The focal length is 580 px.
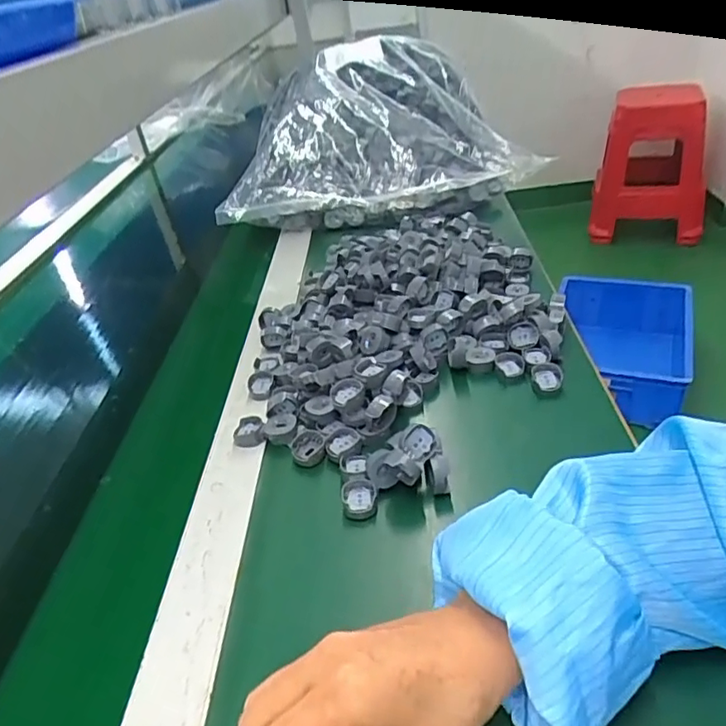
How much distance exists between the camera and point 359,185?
842 mm

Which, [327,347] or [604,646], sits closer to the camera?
[604,646]

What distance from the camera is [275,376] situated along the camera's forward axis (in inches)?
21.51

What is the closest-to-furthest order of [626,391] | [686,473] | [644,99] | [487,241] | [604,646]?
[604,646], [686,473], [487,241], [626,391], [644,99]

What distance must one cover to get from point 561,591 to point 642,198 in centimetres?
222.1

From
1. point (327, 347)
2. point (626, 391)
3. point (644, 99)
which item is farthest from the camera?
point (644, 99)

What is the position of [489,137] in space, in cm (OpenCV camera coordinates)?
(19.1, -34.0, 86.9)

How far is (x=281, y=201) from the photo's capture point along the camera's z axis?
806 mm

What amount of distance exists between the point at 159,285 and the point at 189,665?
1.466m

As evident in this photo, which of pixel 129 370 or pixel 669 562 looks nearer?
pixel 669 562

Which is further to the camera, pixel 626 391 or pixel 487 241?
pixel 626 391

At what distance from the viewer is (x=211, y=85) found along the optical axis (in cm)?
163.5

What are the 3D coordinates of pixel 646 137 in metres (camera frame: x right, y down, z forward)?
(0.990, -0.786, 2.007)

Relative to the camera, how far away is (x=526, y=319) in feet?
1.845

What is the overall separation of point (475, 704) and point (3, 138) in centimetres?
115.5

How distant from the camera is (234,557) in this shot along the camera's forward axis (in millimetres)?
404

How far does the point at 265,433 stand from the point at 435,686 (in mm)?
269

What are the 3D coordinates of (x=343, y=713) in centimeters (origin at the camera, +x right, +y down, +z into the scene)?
(-0.8, 15.0, 24.7)

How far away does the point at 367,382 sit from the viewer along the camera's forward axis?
1.580 feet

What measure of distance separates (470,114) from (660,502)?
0.731 metres

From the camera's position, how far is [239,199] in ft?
2.617

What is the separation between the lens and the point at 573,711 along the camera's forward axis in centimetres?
24.1

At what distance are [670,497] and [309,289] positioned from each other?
0.450 m
